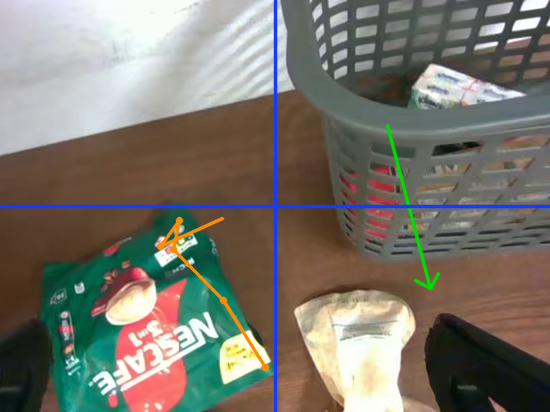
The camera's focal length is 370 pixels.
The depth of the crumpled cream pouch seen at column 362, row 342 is 347 mm.
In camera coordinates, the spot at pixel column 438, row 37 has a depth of 451 mm.
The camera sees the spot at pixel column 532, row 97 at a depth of 182 mm.
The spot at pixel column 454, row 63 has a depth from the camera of 482 mm.
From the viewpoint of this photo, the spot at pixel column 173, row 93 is 579 mm away.
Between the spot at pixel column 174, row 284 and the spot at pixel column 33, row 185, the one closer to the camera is the spot at pixel column 174, row 284.
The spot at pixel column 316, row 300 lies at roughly 416 mm from the camera.
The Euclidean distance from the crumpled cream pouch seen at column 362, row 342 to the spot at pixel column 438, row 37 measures 360 mm.
